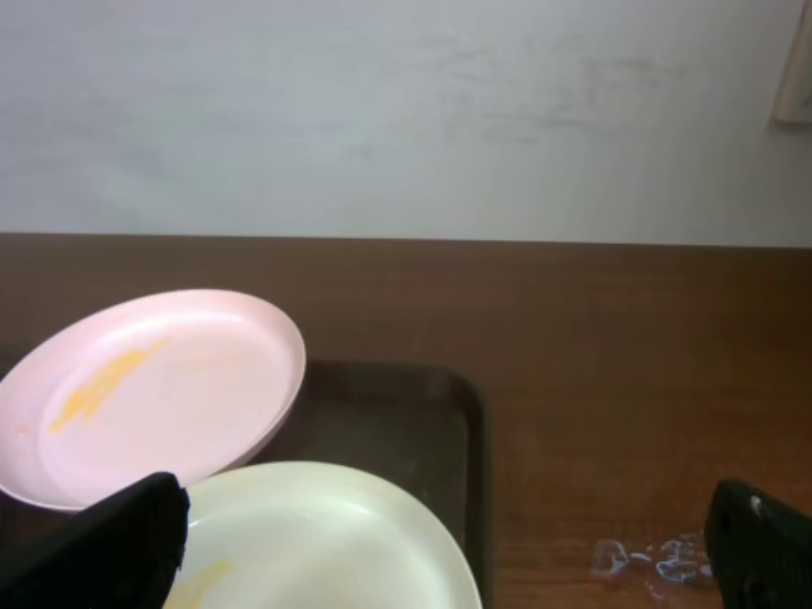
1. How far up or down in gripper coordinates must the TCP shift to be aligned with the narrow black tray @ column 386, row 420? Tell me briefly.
The gripper should go 5.9 inches down.
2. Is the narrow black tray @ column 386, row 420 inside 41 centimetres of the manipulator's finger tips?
yes
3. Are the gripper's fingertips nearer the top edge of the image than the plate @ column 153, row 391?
No.
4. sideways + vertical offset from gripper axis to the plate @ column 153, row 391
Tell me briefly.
The gripper should go 7.8 inches left and 5.4 inches down.
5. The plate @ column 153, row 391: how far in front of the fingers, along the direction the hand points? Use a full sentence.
Only counting the approach direction, the plate @ column 153, row 391 is forward of the fingertip plane by 9.4 inches.
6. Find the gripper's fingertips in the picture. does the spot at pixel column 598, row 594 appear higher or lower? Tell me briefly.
The spot at pixel column 598, row 594 is lower in the picture.
